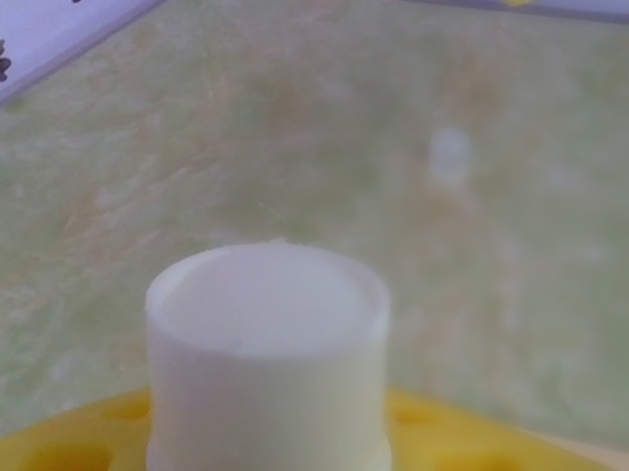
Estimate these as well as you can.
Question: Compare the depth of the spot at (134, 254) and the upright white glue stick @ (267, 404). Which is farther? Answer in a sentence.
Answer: I'd go with the spot at (134, 254).

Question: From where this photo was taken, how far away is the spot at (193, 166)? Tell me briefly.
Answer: Depth: 0.458 m.

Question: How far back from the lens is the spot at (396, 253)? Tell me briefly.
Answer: Approximately 0.380 m.

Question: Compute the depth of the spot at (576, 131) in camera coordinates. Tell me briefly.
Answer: About 0.465 m.

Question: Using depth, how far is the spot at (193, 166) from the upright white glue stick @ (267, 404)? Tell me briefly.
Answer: roughly 0.417 m

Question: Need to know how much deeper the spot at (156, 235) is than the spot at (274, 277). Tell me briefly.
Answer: by 0.338 m

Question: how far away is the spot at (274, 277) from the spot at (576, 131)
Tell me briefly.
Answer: Looks like 0.451 m.

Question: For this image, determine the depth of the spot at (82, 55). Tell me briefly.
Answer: Approximately 0.629 m.

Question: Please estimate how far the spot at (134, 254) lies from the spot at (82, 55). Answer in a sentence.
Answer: It comes to 0.337 m.

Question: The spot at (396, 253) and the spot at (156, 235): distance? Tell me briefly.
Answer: Roughly 0.152 m.

